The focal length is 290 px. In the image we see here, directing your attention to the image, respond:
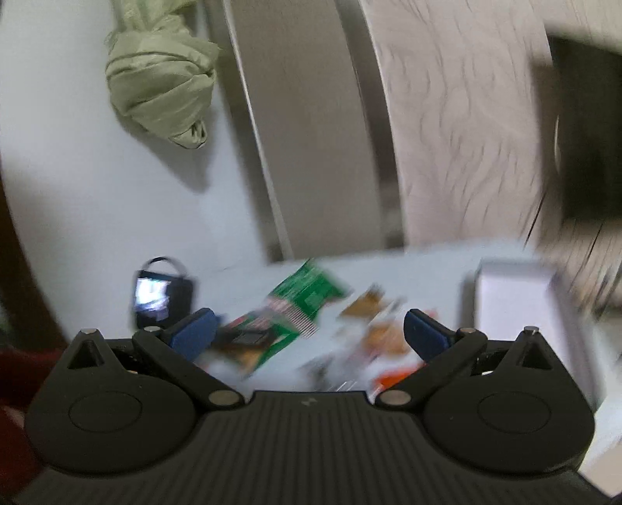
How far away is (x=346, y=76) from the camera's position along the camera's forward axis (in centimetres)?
58.8

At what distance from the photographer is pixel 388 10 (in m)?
0.523

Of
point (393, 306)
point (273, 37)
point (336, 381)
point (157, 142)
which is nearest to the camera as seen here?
point (336, 381)

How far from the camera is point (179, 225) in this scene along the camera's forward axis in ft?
2.498

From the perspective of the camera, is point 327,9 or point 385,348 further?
point 327,9

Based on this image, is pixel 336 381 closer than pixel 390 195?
Yes

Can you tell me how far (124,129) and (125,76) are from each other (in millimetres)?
171

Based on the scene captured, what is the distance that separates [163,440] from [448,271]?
0.575 meters

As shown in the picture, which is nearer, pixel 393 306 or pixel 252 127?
pixel 393 306

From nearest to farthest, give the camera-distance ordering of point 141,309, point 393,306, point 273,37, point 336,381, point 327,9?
point 141,309 → point 336,381 → point 393,306 → point 327,9 → point 273,37

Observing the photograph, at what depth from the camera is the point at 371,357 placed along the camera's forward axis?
38.1 centimetres

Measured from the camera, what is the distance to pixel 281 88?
2.095 feet

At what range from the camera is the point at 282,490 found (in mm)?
33

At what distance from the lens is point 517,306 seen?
37.3cm

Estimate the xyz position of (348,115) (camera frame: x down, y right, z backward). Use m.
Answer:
(-0.299, 0.089, -0.629)

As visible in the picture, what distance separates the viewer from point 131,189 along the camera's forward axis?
1.981 feet

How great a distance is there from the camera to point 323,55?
57.9 cm

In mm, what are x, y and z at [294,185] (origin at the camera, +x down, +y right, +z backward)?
(-152, -39, -739)

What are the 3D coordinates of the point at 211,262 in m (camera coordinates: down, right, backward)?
(0.055, -0.313, -0.888)

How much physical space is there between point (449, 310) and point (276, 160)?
1.766 ft

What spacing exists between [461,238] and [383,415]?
2.600 ft

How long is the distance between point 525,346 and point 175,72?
2.081ft

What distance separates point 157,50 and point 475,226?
2.870ft
